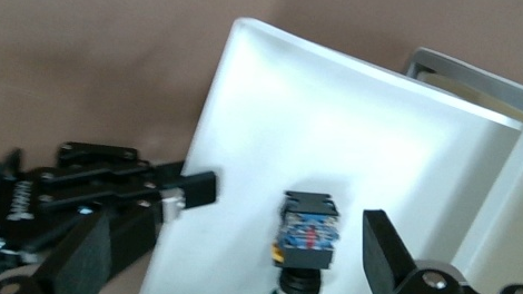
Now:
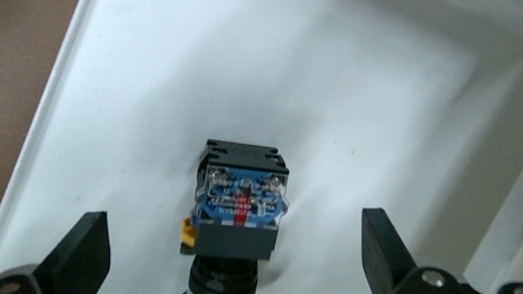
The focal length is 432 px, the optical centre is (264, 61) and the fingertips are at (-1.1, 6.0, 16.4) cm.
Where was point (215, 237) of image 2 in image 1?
[294, 256]
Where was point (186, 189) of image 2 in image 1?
[271, 224]
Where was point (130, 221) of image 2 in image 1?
[237, 244]
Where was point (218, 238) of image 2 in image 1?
[297, 256]
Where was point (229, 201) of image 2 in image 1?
[302, 234]
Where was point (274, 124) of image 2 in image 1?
[327, 180]
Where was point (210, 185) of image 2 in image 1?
[290, 224]
